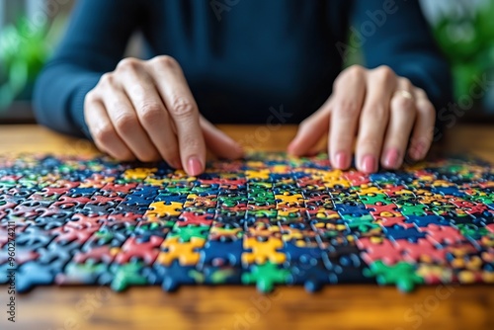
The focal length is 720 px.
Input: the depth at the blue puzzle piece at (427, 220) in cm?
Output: 38.4 cm
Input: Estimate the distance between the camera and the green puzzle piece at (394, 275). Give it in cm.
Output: 33.7 cm
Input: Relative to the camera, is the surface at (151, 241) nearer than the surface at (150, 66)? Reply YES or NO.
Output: YES
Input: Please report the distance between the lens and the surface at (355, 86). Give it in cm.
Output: 53.7 cm
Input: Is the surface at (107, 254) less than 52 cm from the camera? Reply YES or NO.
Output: YES
